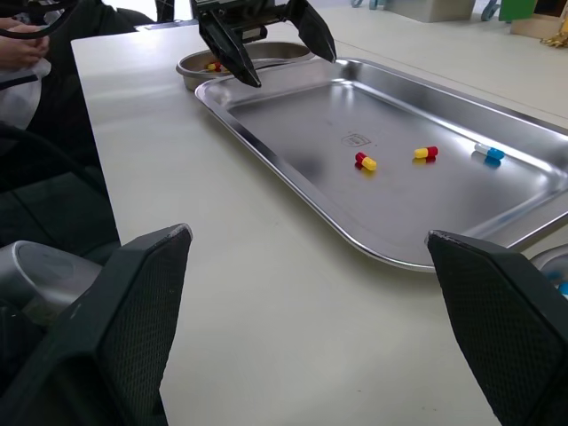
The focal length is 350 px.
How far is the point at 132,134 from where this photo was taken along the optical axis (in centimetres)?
31.7

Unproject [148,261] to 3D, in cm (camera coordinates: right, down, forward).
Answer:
(-2.8, 1.0, 7.2)

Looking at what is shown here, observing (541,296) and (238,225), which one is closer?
(541,296)

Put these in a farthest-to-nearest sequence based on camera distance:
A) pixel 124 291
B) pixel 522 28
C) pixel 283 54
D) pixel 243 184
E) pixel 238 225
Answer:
pixel 522 28 > pixel 283 54 > pixel 243 184 > pixel 238 225 > pixel 124 291

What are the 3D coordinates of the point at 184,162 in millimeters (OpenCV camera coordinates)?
(-78, -40, 273)

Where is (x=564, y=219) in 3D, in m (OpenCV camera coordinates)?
(0.146, 0.003, 0.175)

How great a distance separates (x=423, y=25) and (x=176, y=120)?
54.4 centimetres

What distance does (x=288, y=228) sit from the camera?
20.6cm

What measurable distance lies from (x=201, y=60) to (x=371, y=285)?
0.39 m

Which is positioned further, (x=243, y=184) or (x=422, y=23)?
(x=422, y=23)

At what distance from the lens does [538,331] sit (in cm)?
6.0

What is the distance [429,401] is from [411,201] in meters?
0.13

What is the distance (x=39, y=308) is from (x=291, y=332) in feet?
0.96

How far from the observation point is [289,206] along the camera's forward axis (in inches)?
8.80

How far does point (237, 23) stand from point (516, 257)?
0.992 ft

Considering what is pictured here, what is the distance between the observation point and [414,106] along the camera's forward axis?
33.8 centimetres

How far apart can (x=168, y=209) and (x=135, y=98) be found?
226 mm

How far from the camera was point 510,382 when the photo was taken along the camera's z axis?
67 millimetres

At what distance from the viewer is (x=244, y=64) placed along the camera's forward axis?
265mm

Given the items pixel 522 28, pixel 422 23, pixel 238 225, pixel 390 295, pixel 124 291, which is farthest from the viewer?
pixel 422 23

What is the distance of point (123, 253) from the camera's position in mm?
74

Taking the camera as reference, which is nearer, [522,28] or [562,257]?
[562,257]

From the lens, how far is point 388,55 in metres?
0.48
